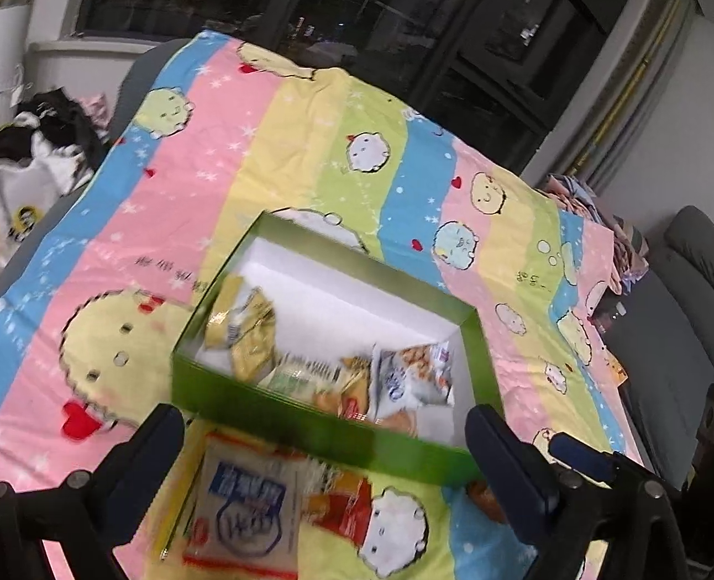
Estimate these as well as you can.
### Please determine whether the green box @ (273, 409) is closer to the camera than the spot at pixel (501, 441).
no

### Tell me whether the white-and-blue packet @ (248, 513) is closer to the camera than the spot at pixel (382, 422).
yes

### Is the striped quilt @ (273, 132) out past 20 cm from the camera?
yes

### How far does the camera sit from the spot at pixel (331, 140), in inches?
It's roughly 19.6 in from the lens.

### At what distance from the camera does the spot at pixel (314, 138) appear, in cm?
Around 48.5 cm.

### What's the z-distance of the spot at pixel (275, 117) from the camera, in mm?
454 mm from the camera.

